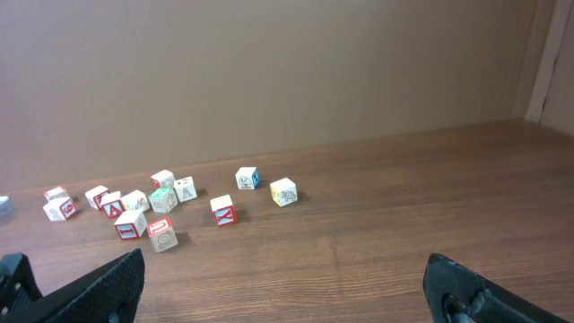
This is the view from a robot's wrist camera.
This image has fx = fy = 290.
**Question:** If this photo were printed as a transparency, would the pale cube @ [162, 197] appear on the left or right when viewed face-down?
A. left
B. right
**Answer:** B

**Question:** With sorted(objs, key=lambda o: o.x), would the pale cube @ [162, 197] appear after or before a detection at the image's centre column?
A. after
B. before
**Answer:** B

